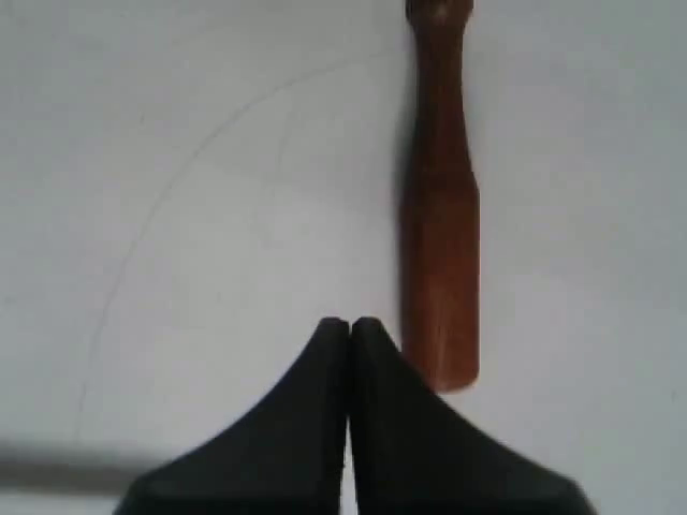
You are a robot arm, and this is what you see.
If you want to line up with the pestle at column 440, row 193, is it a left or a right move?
Hmm, right.

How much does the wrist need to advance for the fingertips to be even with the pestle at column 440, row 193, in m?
Looks like 0.080 metres.

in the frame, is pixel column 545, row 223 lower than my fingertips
No.

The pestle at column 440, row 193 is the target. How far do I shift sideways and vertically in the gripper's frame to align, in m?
The gripper should go 0.034 metres right and 0.022 metres up.

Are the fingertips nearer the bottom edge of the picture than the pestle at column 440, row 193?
Yes.

